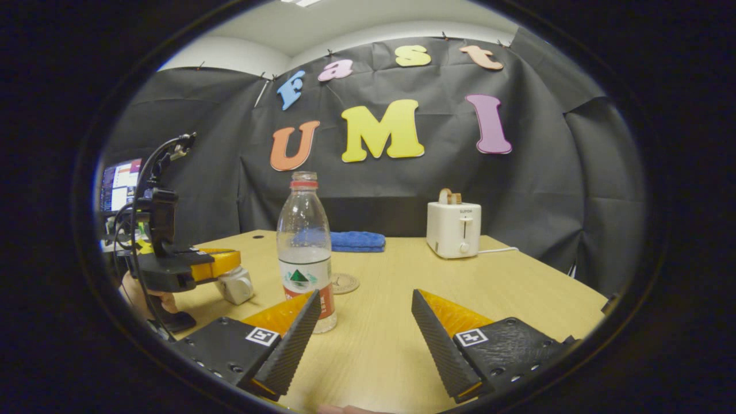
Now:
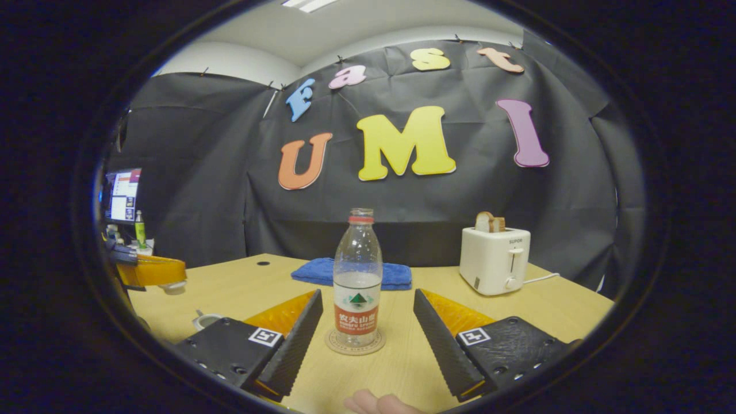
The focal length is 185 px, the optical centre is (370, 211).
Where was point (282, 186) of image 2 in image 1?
[274, 168]
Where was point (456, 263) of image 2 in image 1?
[424, 234]
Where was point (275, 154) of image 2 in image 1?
[267, 140]
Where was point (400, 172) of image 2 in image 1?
[377, 155]
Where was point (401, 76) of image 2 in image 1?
[384, 71]
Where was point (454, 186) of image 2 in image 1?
[423, 167]
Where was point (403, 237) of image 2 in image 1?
[378, 210]
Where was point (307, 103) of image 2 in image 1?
[297, 94]
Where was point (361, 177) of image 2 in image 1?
[344, 159]
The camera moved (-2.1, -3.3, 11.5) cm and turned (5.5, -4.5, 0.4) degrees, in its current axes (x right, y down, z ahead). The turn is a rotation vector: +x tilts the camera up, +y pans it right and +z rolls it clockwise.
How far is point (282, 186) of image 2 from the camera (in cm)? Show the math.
Same point in image 1: (274, 168)
Lens distortion: too large to triangulate
Depth by eye ≈ 86.1 cm
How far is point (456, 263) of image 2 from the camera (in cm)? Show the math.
Same point in image 1: (424, 234)
Lens distortion: too large to triangulate
Depth by eye ≈ 54.5 cm
